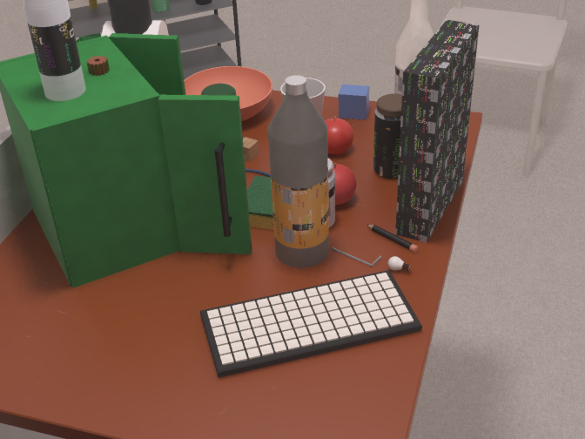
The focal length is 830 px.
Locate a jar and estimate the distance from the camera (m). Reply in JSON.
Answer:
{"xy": [387, 135], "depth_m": 1.457}

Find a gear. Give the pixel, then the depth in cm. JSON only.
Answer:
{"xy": [97, 65], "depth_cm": 124.9}

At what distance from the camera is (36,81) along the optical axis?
1.253 m

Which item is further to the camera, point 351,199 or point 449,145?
point 351,199

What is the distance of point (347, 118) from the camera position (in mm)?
1693

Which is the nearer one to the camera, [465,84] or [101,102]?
[101,102]

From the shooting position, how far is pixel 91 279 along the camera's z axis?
1314 mm

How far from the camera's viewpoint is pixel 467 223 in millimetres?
2895

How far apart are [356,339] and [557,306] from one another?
1.553 meters

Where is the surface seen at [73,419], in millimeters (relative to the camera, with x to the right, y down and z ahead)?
(-291, 265, 1094)

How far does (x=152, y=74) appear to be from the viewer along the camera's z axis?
1403 millimetres

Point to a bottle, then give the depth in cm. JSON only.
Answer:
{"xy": [299, 178], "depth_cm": 122.2}

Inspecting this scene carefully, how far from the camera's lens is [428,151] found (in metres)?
1.262

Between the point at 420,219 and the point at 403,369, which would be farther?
the point at 420,219

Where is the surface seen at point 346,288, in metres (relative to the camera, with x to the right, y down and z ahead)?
(0.081, 0.105, 1.257)

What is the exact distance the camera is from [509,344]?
2427mm

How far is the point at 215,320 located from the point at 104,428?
0.738ft

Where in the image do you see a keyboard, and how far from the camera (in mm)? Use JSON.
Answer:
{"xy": [307, 322], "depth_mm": 1201}

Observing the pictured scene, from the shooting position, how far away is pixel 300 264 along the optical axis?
51.98 inches

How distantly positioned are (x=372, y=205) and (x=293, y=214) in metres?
0.237

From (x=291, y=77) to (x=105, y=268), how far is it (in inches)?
16.92
